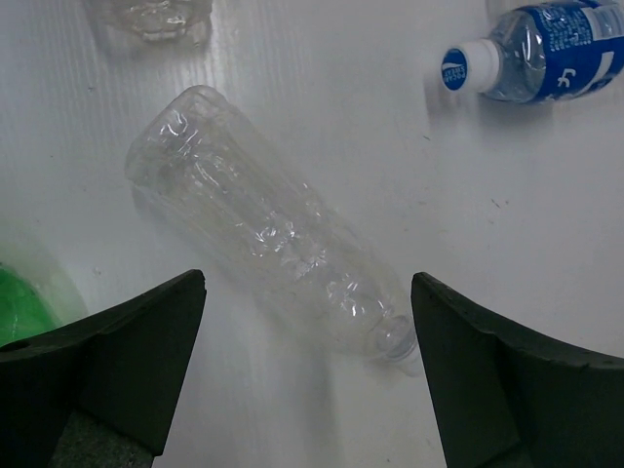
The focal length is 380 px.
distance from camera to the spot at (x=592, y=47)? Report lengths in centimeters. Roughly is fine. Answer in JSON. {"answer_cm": 23}
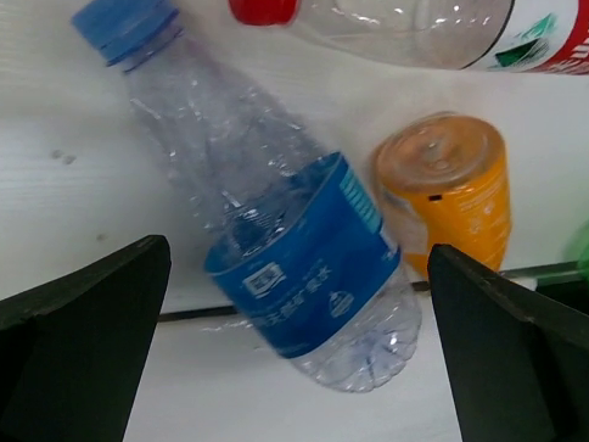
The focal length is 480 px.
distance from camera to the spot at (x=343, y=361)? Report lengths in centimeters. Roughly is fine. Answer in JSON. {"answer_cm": 24}
